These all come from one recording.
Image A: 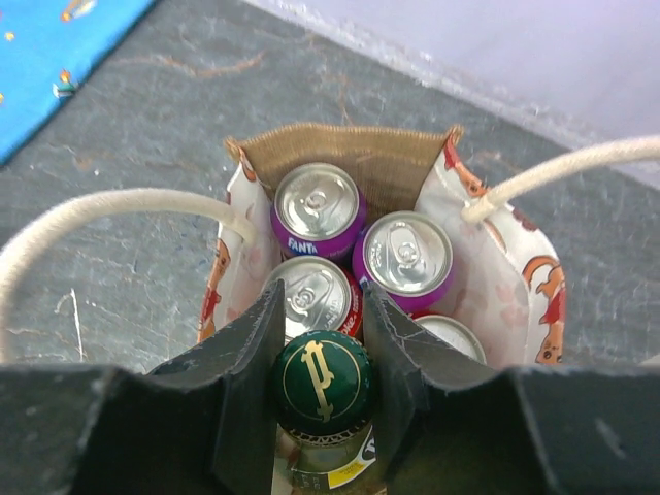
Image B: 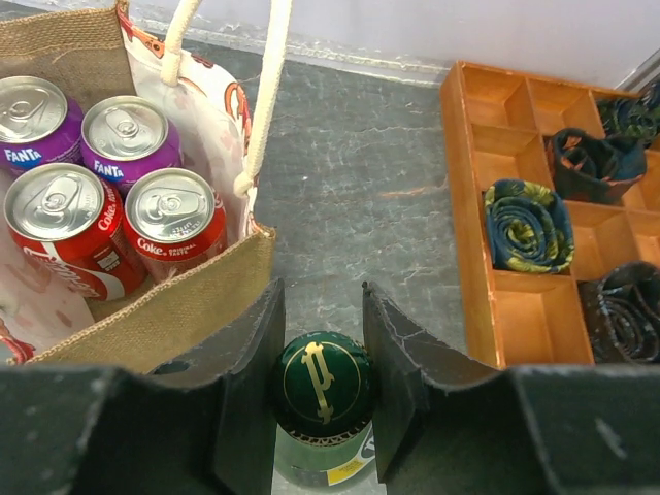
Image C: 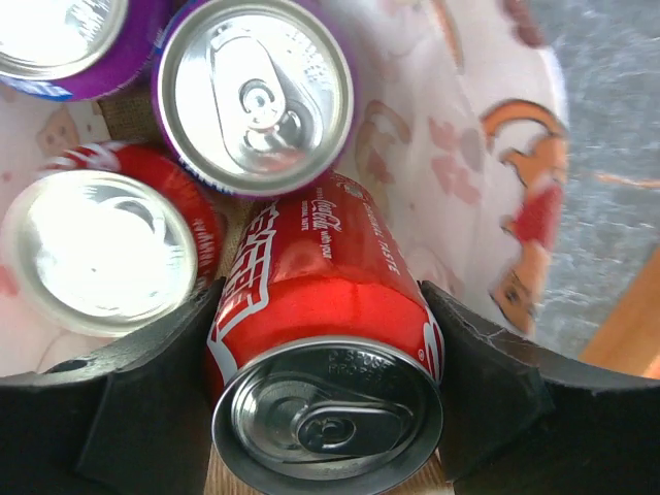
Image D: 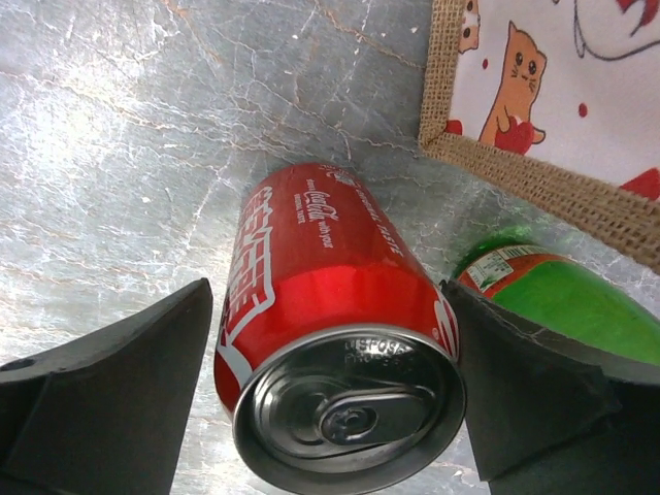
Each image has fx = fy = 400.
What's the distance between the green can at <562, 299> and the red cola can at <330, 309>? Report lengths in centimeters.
That's roughly 11.3 cm.
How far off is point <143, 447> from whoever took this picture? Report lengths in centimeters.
That's 9.6 cm.
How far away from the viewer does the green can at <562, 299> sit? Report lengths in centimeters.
It's roughly 15.4 cm from the lens.
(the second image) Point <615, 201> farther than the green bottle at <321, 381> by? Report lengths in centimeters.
30.9 cm.
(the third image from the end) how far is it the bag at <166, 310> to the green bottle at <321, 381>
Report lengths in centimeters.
approx 14.1 cm
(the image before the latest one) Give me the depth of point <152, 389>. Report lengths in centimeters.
It's 8.2 cm away.
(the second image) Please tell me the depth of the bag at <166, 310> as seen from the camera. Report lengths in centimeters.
21.6 cm.
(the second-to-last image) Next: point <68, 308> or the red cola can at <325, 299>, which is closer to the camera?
The red cola can at <325, 299> is closer.
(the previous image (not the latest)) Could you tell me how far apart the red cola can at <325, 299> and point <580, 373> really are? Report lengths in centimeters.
~5.0 cm
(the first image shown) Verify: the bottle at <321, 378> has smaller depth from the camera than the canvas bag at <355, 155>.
Yes
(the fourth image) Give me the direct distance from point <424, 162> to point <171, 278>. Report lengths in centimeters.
13.4 cm
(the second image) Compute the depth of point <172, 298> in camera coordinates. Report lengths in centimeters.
Roughly 20.9 cm.
